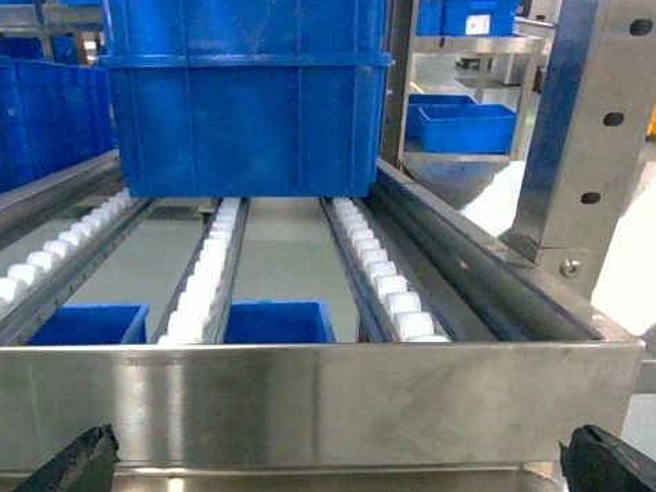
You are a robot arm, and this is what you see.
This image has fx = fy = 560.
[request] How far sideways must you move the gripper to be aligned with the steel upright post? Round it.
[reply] Just about 0.17 meters right.
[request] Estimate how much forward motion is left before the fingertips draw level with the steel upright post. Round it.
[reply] 0.26 meters.
